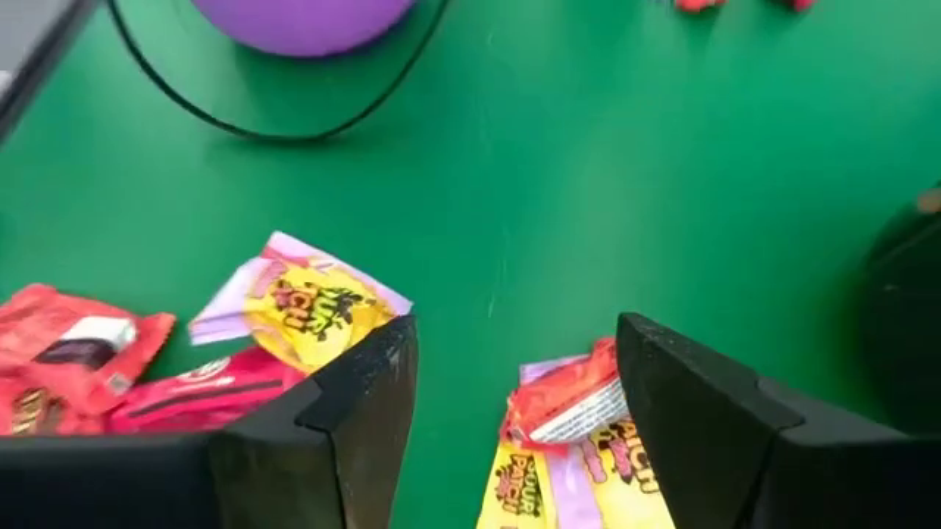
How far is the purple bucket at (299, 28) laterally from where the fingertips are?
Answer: Left by 10.2cm
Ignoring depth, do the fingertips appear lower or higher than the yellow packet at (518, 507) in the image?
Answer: Higher
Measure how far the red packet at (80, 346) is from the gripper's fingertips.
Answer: 19.5cm
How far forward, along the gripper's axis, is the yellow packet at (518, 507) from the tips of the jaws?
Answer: 4.9cm
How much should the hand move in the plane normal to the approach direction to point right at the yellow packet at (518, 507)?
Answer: Right by 1.0cm, down by 10.5cm
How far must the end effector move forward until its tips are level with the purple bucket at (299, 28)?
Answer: 18.8cm
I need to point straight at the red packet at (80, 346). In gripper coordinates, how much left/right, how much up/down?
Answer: Left by 17.3cm, down by 4.6cm
